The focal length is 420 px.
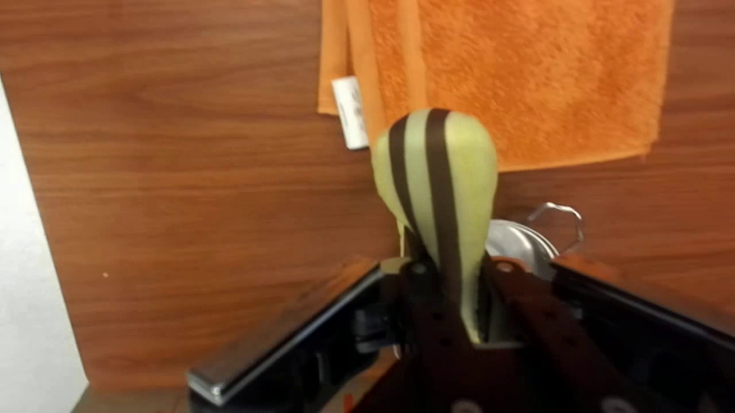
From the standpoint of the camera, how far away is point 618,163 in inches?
10.57

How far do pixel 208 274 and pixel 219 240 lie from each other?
0.027 metres

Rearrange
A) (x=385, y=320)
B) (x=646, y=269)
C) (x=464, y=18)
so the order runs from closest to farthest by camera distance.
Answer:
(x=385, y=320) → (x=464, y=18) → (x=646, y=269)

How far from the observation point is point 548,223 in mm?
281

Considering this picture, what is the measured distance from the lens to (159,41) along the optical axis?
0.242 metres

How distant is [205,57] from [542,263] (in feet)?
0.756

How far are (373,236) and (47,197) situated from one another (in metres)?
0.212

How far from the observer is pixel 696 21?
0.240m

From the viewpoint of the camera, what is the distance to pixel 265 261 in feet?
0.946

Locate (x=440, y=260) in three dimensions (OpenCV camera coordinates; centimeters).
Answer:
(2.2, 1.7, 13.3)

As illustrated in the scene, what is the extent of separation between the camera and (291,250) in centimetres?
28.6

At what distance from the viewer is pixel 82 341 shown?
1.013 ft

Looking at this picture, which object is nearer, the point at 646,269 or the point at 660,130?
the point at 660,130

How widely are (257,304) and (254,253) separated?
3.9 centimetres

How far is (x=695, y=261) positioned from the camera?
0.956 ft

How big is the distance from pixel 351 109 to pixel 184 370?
23.3 cm

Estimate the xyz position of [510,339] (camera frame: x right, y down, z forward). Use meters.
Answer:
(0.035, 0.033, 0.106)

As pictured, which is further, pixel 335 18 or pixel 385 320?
pixel 335 18

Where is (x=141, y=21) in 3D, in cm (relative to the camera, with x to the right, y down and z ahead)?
(-12.9, -10.6, 23.8)

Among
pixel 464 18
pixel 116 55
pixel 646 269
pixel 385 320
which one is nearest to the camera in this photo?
pixel 385 320

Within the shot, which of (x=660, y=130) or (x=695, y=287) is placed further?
(x=695, y=287)

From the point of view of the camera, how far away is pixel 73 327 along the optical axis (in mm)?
305

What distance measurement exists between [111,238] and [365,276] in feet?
0.772
